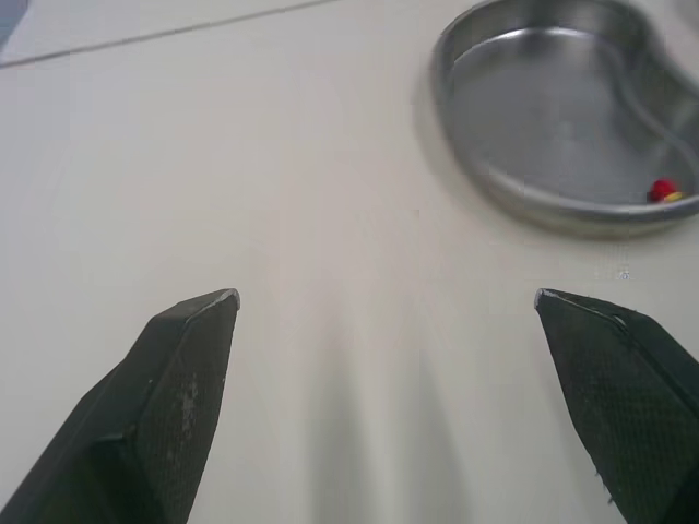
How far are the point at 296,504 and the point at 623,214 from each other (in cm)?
15.5

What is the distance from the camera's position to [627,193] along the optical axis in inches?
7.26

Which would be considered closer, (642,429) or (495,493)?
(642,429)

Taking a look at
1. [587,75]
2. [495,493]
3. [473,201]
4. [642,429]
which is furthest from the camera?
[587,75]

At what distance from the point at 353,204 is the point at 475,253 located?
6.0 centimetres

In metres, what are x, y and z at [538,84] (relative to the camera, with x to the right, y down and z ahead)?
(0.102, -0.098, 0.234)

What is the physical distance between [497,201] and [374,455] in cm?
12.0

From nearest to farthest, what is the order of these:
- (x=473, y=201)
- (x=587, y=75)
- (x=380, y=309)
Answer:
(x=380, y=309) < (x=473, y=201) < (x=587, y=75)

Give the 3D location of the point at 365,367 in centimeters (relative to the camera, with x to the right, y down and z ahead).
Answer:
(0.4, 3.8, 15.7)

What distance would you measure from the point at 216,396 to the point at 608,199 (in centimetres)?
17.7

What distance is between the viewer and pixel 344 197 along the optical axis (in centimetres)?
20.4

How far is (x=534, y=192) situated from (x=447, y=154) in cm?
5.6

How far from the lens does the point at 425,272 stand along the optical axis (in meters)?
0.176

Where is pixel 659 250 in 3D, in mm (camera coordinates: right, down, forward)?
(123, -5, 171)

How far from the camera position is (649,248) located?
171 millimetres

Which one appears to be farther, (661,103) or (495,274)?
(661,103)

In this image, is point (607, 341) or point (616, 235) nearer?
point (607, 341)

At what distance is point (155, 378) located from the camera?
6.1 cm

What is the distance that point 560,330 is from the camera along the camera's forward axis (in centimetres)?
9.2

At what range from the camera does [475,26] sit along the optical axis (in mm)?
252

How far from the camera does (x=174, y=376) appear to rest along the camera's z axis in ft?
0.212

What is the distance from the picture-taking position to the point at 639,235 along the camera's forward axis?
0.176m

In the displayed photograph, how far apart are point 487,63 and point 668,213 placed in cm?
13.8
